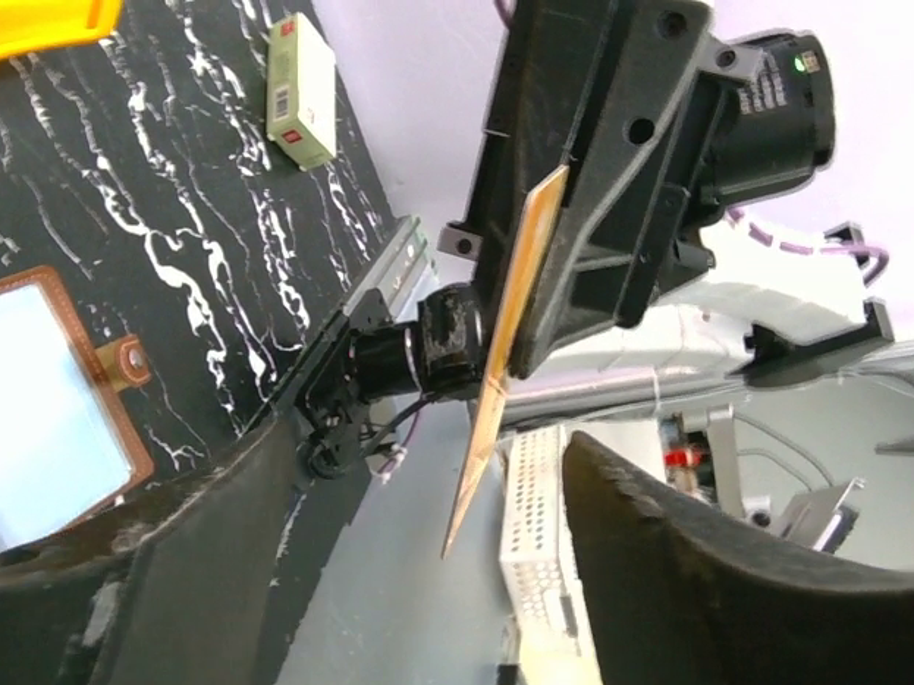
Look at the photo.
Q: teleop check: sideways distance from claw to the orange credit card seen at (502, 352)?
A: Right: 21 millimetres
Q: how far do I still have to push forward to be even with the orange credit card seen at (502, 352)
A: 25 millimetres
